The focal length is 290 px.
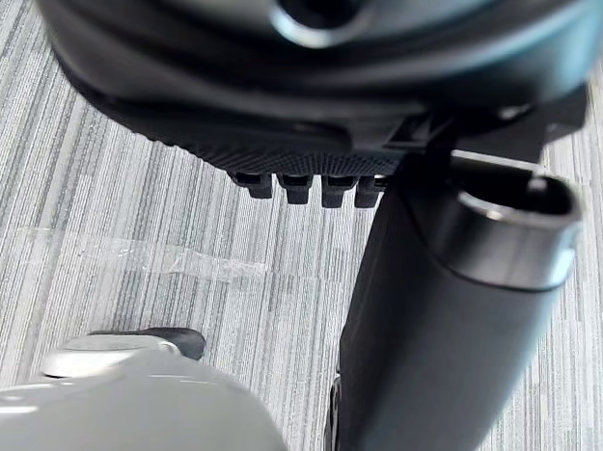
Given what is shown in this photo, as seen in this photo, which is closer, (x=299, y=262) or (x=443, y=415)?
(x=443, y=415)

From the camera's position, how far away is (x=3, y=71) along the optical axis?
0.541m

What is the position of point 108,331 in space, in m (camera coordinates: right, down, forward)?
(-0.337, 0.187, 0.510)

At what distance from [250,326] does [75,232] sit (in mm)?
355

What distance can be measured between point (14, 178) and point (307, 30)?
2.244 ft

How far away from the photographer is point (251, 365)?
0.566 m

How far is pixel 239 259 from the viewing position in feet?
1.973

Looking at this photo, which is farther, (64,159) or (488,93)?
(64,159)

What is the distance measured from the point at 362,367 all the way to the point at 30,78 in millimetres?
773

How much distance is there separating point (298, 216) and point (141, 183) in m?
0.318

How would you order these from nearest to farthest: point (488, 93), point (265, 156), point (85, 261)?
1. point (488, 93)
2. point (265, 156)
3. point (85, 261)

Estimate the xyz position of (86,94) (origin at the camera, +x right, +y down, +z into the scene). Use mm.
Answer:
(-37, -22, 52)

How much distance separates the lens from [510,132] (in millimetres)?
42

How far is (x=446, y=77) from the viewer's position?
4.1cm

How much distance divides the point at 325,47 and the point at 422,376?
0.053 metres

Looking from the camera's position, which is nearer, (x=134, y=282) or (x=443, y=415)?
(x=443, y=415)

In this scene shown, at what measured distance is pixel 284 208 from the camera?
25.76 inches

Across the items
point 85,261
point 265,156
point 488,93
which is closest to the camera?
point 488,93

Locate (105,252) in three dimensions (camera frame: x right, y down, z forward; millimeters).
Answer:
(-352, 49, 533)

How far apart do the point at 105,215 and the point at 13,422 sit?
467 millimetres

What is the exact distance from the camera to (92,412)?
0.600ft

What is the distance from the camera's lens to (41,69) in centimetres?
57.1

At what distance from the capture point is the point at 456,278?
3.9 cm
